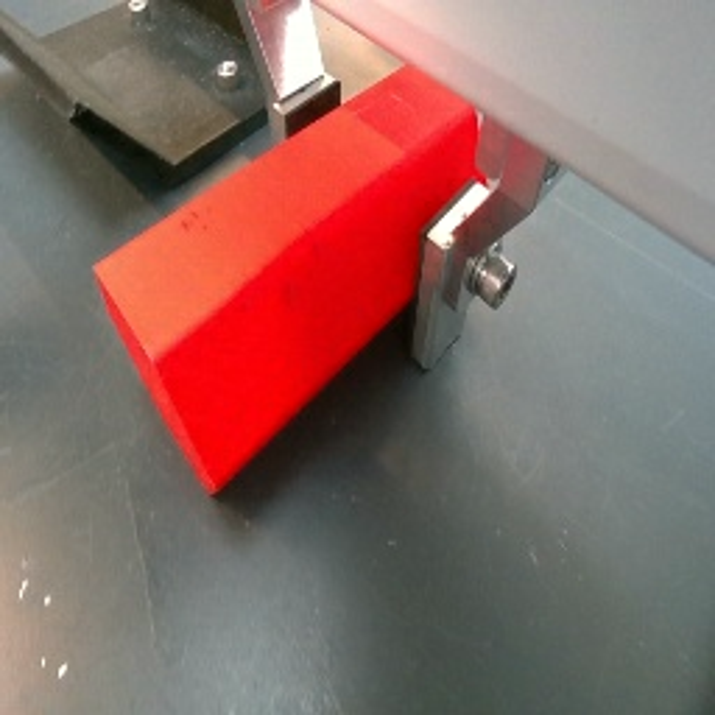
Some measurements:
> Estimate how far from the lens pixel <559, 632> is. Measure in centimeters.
Pixel <559, 632> sits about 10 cm away.
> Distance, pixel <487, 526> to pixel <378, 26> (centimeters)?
Roughly 9 cm in a straight line.
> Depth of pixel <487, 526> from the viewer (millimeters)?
113 mm, roughly.
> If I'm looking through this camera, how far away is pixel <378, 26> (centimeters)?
It's 8 cm away.
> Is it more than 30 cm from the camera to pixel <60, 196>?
Nope
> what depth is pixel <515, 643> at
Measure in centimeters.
Somewhere near 10 cm.
